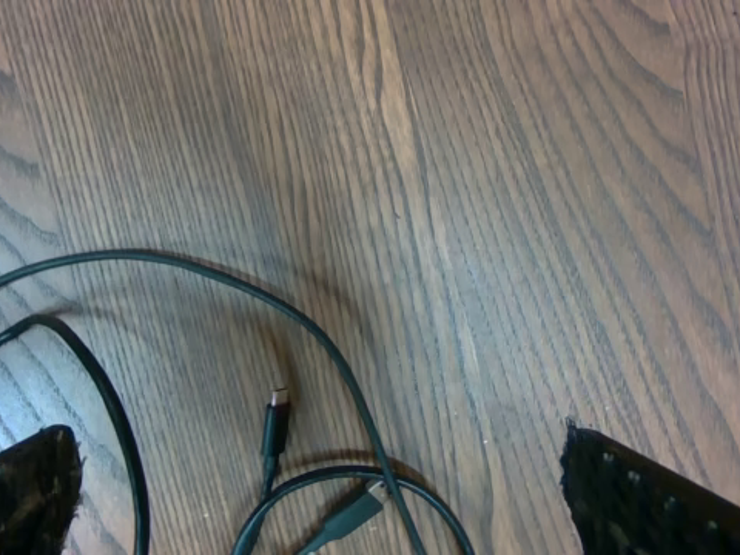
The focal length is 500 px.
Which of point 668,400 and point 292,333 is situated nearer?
point 292,333

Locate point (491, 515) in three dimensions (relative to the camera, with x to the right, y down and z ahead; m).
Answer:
(0.056, 0.111, 0.238)

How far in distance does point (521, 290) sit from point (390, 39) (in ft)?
0.41

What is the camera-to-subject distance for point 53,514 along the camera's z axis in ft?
0.27

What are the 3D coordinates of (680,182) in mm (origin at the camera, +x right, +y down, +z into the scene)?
(142, -44, 241)

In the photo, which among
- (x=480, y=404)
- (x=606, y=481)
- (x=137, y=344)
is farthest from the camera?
(x=480, y=404)

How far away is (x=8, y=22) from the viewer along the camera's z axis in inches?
7.77

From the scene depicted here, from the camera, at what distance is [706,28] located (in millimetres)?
239

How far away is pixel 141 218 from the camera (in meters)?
0.21

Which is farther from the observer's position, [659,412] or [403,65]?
[659,412]

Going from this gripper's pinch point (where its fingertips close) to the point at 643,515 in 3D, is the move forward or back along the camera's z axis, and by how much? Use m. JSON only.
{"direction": "back", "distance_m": 0.018}

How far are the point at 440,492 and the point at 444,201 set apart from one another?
0.13m

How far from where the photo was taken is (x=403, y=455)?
0.23 metres

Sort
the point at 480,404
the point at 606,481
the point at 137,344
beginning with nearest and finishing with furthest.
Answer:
the point at 606,481, the point at 137,344, the point at 480,404

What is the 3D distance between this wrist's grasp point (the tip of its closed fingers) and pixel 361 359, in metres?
0.13

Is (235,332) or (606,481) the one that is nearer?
(606,481)

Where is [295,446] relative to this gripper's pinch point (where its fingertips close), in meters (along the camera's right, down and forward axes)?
(-0.025, 0.042, 0.129)

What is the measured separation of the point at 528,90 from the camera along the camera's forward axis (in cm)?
22.9

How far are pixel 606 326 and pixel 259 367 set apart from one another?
160 millimetres

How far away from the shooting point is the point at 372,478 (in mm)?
228

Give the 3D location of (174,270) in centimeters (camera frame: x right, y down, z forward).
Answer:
(-8.5, -0.3, 21.2)

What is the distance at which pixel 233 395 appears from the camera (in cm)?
21.8

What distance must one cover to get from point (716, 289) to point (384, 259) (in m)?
0.16

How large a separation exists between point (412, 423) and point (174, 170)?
15.4cm

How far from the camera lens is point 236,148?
0.21 metres

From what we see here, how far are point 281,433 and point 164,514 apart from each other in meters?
0.07

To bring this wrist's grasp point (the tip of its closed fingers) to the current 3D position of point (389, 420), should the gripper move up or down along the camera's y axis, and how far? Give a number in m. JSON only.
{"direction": "down", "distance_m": 0.031}
